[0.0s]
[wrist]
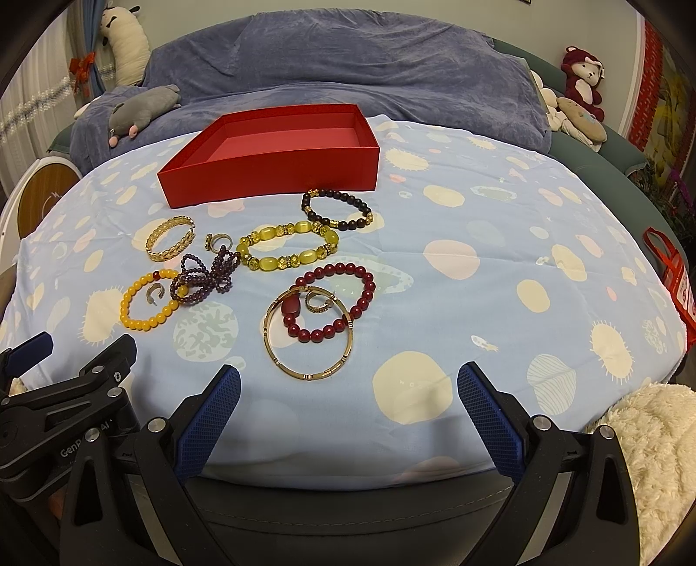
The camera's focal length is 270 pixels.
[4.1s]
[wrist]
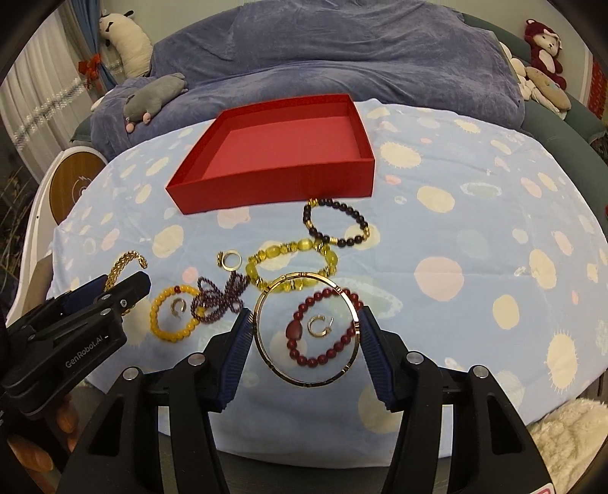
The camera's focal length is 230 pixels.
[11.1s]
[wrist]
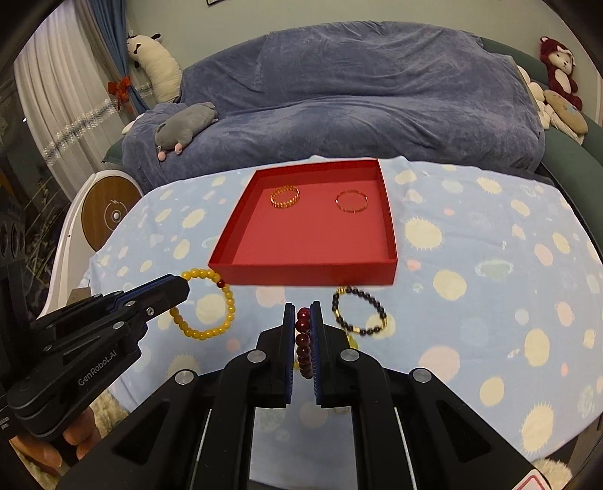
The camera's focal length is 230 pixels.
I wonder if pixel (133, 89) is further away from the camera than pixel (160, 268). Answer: yes
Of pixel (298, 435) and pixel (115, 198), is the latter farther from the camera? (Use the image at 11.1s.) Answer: yes
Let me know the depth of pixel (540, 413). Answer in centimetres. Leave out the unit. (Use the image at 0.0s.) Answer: 12.5
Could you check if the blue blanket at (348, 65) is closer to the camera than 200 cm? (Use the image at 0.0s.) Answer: yes
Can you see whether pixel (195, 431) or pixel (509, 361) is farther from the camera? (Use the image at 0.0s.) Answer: pixel (509, 361)
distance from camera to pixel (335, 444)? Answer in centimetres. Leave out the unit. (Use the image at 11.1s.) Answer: 17.2
